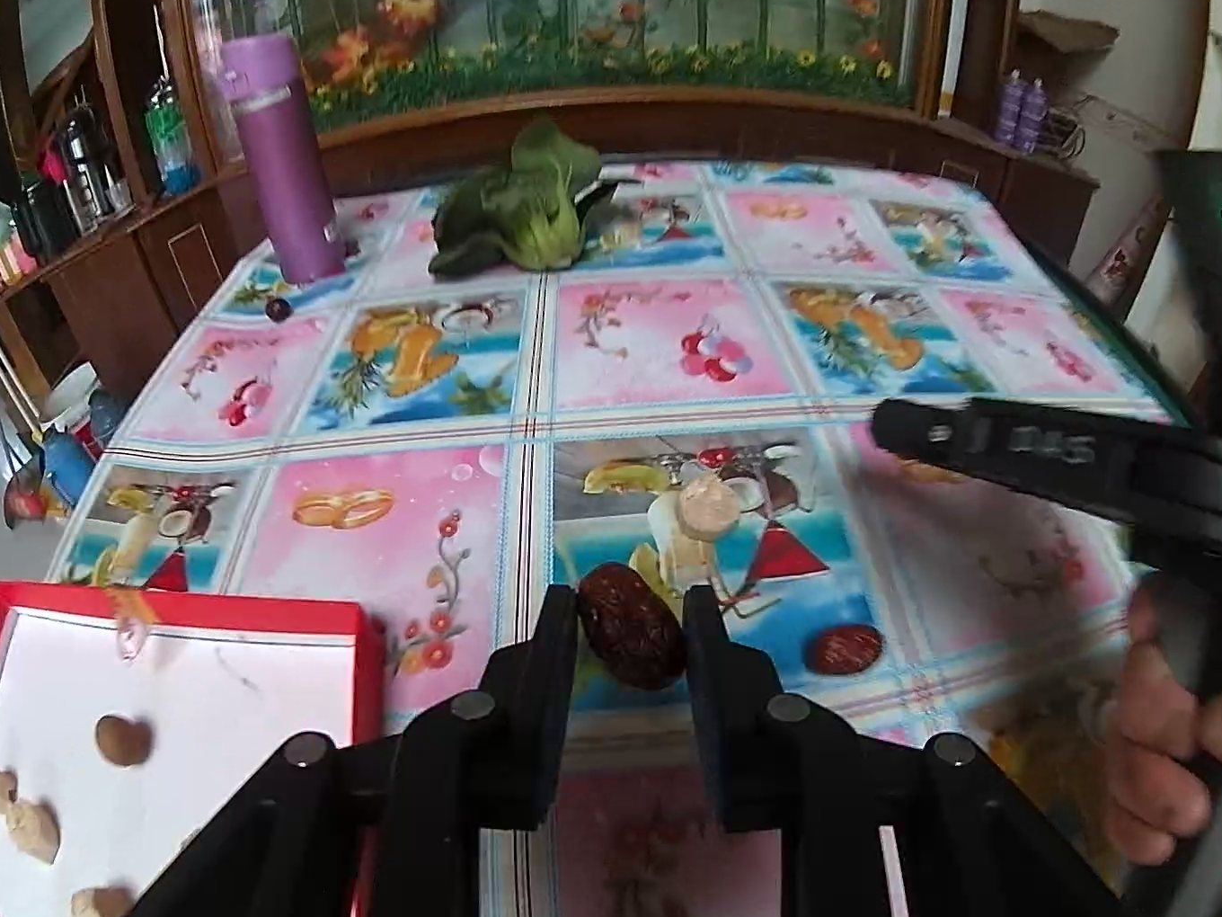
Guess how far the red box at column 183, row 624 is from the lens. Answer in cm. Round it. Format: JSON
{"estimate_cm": 17}

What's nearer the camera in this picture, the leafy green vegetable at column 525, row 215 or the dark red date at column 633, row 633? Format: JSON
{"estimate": "dark red date"}

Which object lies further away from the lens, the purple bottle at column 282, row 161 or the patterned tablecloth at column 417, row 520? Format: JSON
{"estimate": "purple bottle"}

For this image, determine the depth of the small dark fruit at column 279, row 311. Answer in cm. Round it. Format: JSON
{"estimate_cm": 34}

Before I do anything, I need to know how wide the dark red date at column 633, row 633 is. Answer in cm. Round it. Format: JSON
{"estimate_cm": 2}

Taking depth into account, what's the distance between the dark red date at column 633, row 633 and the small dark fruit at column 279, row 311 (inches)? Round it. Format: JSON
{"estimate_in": 15}

